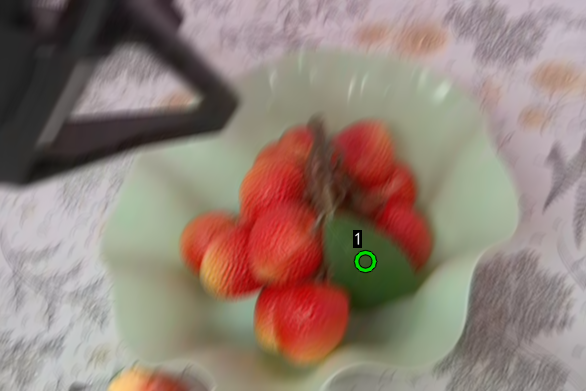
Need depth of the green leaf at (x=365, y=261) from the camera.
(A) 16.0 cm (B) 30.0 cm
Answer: (B) 30.0 cm
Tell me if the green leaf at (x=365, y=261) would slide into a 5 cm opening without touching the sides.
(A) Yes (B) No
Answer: (A) Yes
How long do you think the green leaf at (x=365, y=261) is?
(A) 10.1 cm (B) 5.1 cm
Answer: (B) 5.1 cm
